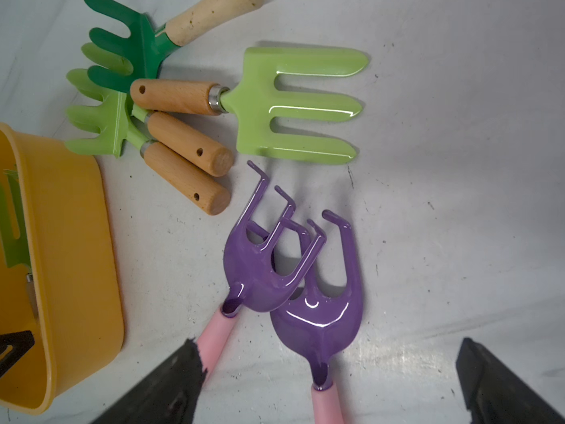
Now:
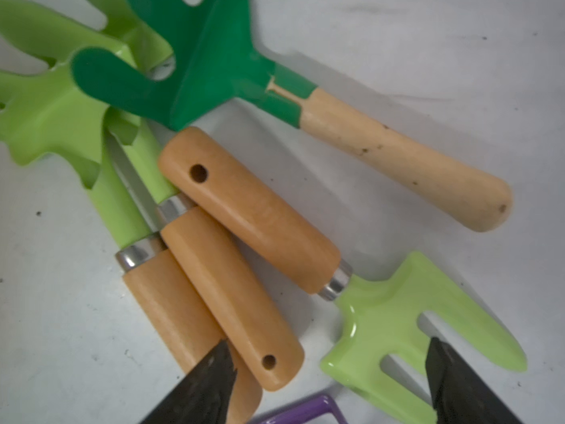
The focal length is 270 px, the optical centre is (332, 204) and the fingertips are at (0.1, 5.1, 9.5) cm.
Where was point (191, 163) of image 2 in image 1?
[139, 87]
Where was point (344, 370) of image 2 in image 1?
[248, 143]
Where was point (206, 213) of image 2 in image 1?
[160, 112]
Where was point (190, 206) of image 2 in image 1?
[153, 112]
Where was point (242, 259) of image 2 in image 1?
[182, 121]
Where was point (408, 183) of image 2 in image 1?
[215, 17]
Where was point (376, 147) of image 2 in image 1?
[191, 14]
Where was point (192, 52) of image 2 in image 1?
[143, 58]
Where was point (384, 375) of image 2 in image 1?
[276, 134]
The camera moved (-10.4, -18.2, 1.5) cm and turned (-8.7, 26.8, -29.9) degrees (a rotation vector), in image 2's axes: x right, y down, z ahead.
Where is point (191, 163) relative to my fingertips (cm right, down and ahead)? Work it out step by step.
Match in image 1: (139, 87)
Lens distortion: small
With the camera's turn undone = (139, 87) rotated by (8.7, -26.8, 29.9) degrees = (-25, -268)
Parallax in y = -268 - 163 = -431 px
Pixels from centre = -268 - 204 = -472 px
Depth = (focal length · move down - pixels from centre · move ahead) / parallax = (270 · (-18.2) - (-472) · 1.5) / (-431) = (-4914 - (-708)) / (-431) = -4206 / (-431) = 9.8 cm
Right of the camera = (x - centre x) · depth / focal length = (191 - 332) · 9.8 / 270 = -5.1 cm
Down from the camera = (y - centre y) · depth / focal length = (163 - 204) · 9.8 / 270 = -1.5 cm
From the fingertips = (right, down, depth) - fingertips = (-5.1, -1.5, 9.8) - (0.1, 5.1, 9.5) = (-5.2, -6.6, 0.3) cm
Between the fingers? no
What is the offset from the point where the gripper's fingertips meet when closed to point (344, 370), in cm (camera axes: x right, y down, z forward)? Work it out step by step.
Match in image 1: (248, 143)
Lens distortion: small
With the camera's turn undone = (248, 143) rotated by (8.7, -26.8, 29.9) degrees = (143, -12)
Parallax in y = -12 - 370 = -382 px
Pixels from centre = -12 - 204 = -216 px
Depth = (focal length · move down - pixels from centre · move ahead) / parallax = (270 · (-18.2) - (-216) · 1.5) / (-382) = (-4914 - (-324)) / (-382) = -4590 / (-382) = 12.0 cm
Right of the camera ≈ 0.6 cm
Down from the camera ≈ 6.9 cm
From the fingertips = (right, down, depth) - fingertips = (0.6, 6.9, 12.0) - (0.1, 5.1, 9.5) = (0.5, 1.8, 2.5) cm
Between the fingers? no
